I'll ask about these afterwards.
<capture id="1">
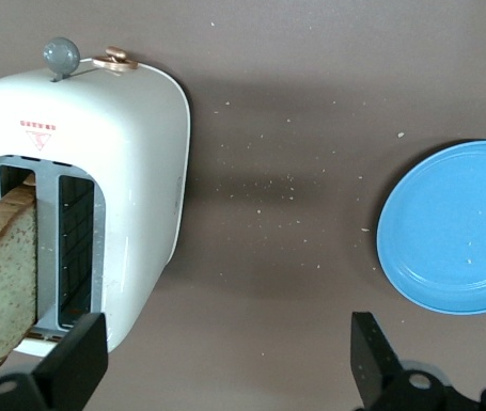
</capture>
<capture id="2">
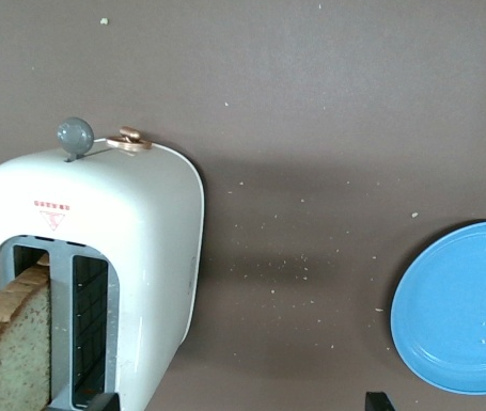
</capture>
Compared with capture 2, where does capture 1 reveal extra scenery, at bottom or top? Bottom.
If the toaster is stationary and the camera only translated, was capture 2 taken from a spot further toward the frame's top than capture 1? Yes.
